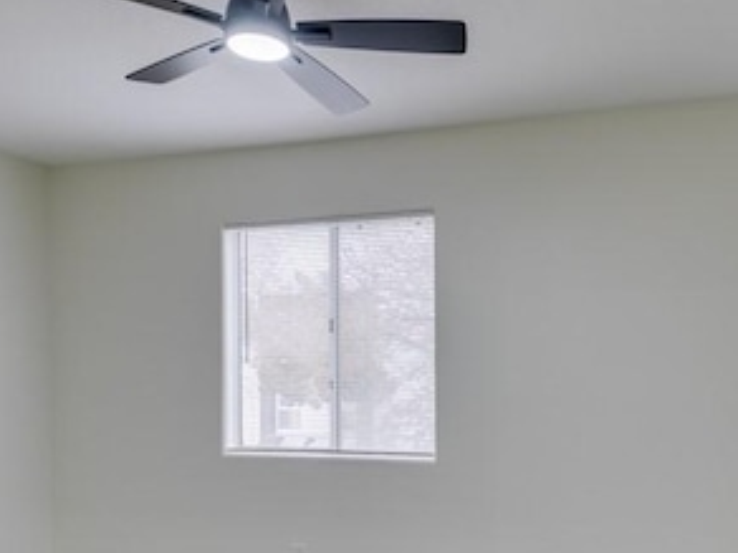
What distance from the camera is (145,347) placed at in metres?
4.37

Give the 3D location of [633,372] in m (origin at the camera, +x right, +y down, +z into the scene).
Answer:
(1.18, 0.43, 3.15)

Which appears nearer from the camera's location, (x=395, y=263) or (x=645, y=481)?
(x=645, y=481)

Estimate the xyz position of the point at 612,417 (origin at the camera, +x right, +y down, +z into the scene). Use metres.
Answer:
(1.10, 0.63, 3.17)

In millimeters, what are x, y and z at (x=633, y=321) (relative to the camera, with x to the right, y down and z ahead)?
(1183, 201, 3176)

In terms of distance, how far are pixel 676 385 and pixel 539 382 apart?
62cm

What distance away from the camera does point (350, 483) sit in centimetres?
373

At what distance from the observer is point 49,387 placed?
462cm

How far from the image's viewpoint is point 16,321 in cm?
451

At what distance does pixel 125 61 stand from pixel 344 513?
221 cm

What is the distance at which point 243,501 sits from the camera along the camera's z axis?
400cm

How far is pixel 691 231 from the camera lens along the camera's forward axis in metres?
3.11

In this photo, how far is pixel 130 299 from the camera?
444 cm

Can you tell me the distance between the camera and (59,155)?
452 centimetres

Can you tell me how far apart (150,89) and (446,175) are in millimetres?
1316

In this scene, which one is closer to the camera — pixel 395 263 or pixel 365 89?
pixel 365 89

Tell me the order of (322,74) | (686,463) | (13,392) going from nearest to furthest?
(322,74) → (686,463) → (13,392)

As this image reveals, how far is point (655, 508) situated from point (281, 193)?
2463 mm

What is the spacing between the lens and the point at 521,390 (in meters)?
3.39

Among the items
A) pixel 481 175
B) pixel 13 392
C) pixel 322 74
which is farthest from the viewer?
pixel 13 392

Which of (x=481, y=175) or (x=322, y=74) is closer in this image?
(x=322, y=74)

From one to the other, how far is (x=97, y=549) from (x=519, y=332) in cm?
274

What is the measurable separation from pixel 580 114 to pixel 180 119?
1.85m
